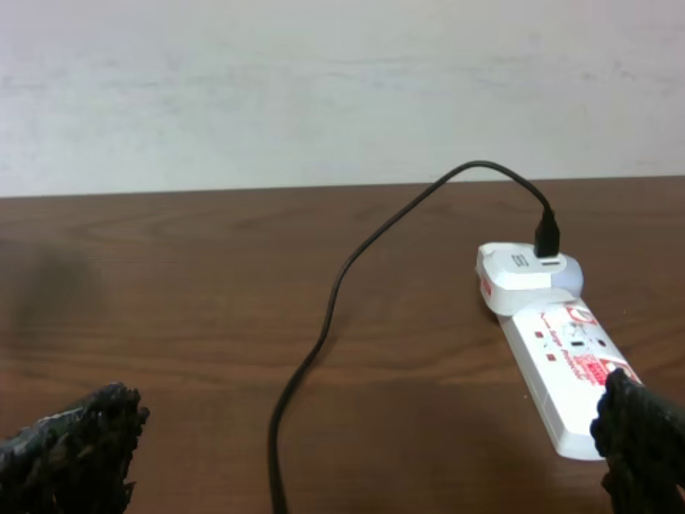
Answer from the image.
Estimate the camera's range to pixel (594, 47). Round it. The z-distance from the camera to pixel (594, 47) is 52 cm.
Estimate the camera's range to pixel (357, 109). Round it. The z-distance from the camera to pixel (357, 109) is 56 cm.
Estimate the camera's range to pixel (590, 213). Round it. The z-distance from the camera to pixel (590, 213) is 51 cm.
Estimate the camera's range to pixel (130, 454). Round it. The z-distance from the camera to pixel (130, 454) is 9 cm.
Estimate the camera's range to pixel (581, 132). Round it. The z-distance from the camera to pixel (581, 132) is 58 cm.
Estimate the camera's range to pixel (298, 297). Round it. The z-distance from the camera to pixel (298, 297) is 41 cm.
